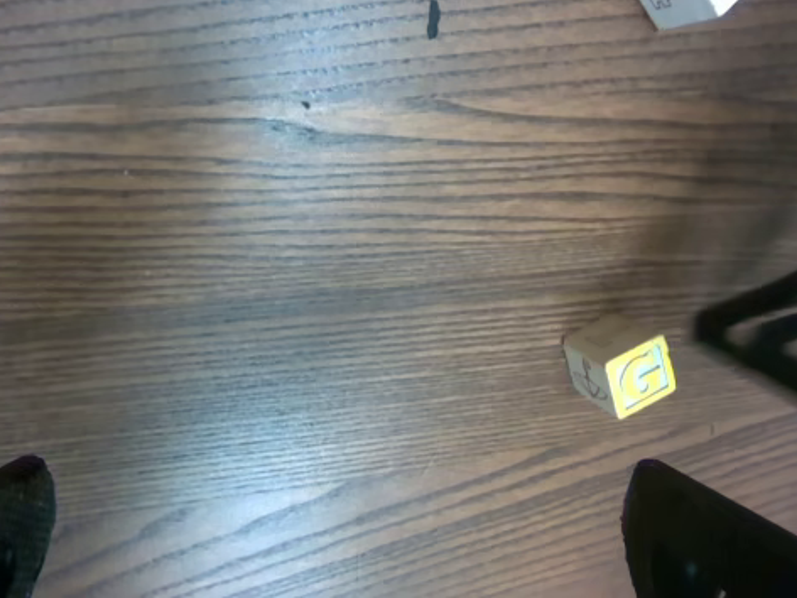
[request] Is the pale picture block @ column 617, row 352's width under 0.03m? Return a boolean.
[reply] False
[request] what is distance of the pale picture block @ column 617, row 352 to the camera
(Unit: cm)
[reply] 22.7cm, roughly.
